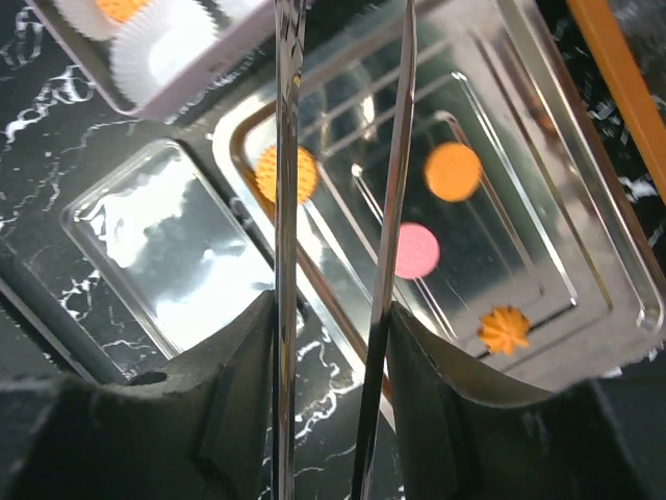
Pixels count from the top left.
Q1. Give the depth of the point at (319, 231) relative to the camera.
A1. Approx. 33.5 centimetres

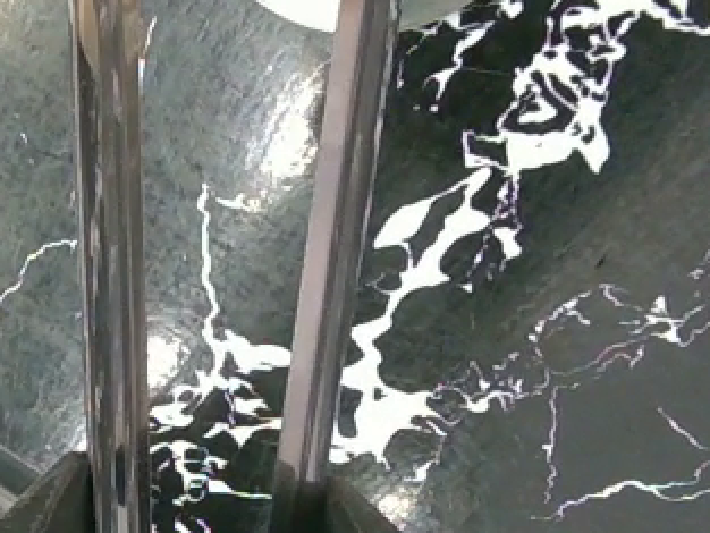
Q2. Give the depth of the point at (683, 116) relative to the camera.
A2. Approx. 18.6 centimetres

